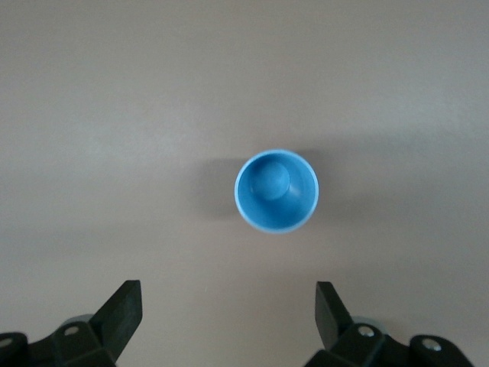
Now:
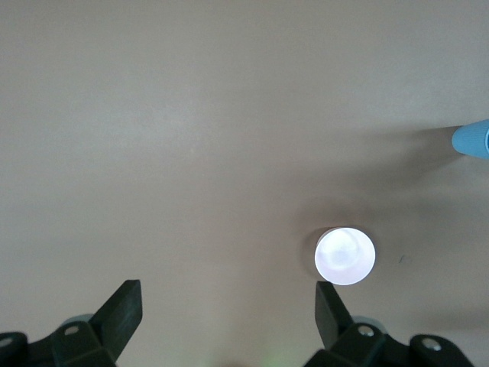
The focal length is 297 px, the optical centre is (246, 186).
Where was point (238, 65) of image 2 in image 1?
[262, 134]
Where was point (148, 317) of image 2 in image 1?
out of view
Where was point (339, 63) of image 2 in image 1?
[412, 135]
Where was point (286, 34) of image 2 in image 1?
[336, 90]
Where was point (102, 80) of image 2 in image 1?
[54, 152]
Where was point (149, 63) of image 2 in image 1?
[126, 129]
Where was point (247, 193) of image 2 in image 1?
[271, 316]
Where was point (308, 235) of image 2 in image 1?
out of view
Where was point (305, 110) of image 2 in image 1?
[359, 201]
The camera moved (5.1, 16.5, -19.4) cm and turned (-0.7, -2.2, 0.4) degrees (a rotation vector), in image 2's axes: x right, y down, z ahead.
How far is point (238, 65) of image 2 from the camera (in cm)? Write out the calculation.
Match in image 1: (262, 134)
Lens distortion: small
Corrected for the turn = (262, 134) rotated by (0.7, 2.2, -0.4) degrees = (273, 130)
Disparity in y = 130 − 65 = 65 px
Pixels from centre = 130 − 186 = -56 px
Depth = (focal length × move down − pixels from centre × move ahead) / disparity = (297 × 16.5 − (-56) × (-19.4)) / 65 = (4900.5 − 1086.4) / 65 = 3814.1 / 65 = 58.7 cm
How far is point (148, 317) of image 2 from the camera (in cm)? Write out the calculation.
Match in image 1: out of view, so can't triangulate
Depth by eye ≈ 65.6 cm
